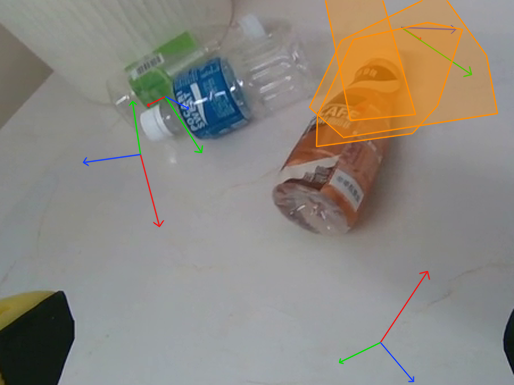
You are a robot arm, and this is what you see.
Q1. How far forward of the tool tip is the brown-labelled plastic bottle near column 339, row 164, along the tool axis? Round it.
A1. 7 inches more.

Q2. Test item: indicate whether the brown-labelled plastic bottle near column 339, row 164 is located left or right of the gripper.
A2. Right, I think.

